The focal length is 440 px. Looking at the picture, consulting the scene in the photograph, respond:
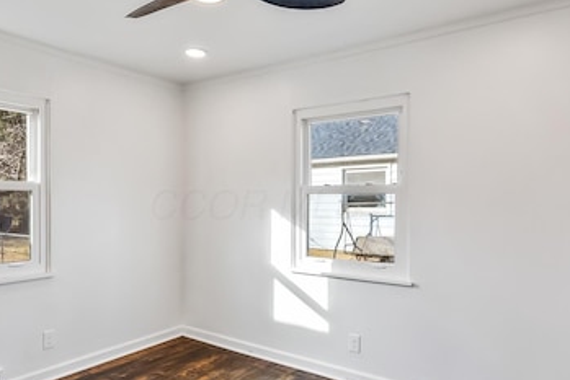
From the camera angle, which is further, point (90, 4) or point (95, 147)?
point (95, 147)

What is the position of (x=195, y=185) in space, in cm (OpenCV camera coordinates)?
(-88, -4, 418)

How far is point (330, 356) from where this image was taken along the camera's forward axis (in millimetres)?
3354

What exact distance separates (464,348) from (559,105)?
154cm

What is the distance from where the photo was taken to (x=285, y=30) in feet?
9.70

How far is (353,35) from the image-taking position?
307 cm

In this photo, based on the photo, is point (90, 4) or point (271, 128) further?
point (271, 128)

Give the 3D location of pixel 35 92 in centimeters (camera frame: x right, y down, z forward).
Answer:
(-181, -70, 307)

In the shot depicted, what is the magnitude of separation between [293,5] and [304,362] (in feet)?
8.63

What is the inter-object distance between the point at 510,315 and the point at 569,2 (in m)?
1.79

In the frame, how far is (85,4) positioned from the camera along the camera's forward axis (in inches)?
98.0

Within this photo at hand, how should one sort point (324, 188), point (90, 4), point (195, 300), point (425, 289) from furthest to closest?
point (195, 300) > point (324, 188) > point (425, 289) > point (90, 4)

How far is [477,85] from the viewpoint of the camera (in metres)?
2.84

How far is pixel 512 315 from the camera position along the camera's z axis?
2688mm

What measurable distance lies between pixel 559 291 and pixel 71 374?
3333 mm

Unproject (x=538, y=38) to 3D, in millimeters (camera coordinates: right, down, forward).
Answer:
(1436, -863, 2658)

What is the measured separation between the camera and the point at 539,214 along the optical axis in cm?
263

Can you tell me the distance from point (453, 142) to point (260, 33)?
146 cm

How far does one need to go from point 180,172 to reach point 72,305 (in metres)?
1.56

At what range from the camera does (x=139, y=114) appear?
3.83 meters

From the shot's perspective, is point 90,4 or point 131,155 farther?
point 131,155

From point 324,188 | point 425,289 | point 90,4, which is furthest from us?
point 324,188

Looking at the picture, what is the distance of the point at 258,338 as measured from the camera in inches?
148
